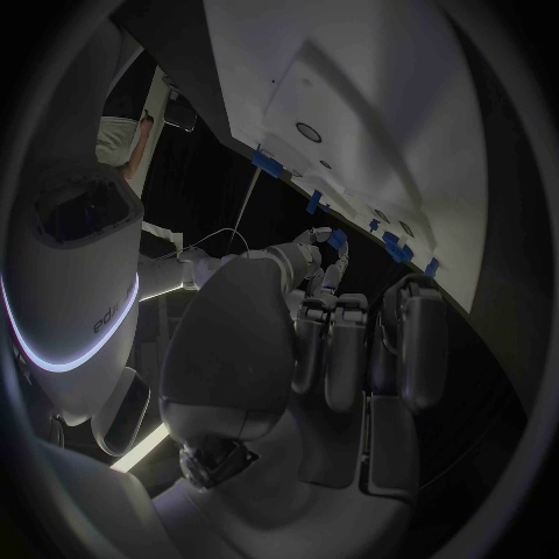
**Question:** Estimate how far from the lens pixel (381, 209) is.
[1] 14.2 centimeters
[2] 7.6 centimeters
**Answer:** 1

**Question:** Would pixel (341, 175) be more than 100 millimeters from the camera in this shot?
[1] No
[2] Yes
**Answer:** 2

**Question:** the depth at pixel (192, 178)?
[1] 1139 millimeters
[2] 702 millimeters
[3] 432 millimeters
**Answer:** 1

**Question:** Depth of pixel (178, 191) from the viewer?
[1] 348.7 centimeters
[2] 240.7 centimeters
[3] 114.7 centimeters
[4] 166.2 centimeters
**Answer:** 3

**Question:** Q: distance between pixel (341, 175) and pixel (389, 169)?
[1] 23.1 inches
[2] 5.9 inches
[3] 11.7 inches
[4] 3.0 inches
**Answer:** 4

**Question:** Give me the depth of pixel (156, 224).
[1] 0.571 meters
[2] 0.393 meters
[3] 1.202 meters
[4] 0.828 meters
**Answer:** 3

